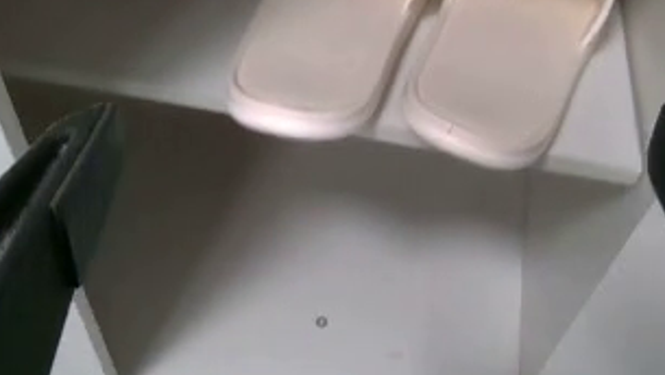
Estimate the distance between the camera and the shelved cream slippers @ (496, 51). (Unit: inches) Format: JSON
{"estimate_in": 13.5}
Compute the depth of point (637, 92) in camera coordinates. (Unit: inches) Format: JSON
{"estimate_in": 13.1}
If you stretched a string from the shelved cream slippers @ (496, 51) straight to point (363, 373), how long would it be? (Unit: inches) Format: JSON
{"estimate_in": 10.1}
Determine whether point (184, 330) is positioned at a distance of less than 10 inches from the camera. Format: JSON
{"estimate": false}
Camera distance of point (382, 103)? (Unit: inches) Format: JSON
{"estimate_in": 13.0}
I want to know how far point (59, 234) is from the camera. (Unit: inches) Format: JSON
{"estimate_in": 3.9}
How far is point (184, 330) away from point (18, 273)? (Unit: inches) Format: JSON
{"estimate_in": 17.2}
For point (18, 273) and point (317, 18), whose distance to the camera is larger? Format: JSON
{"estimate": "point (317, 18)"}
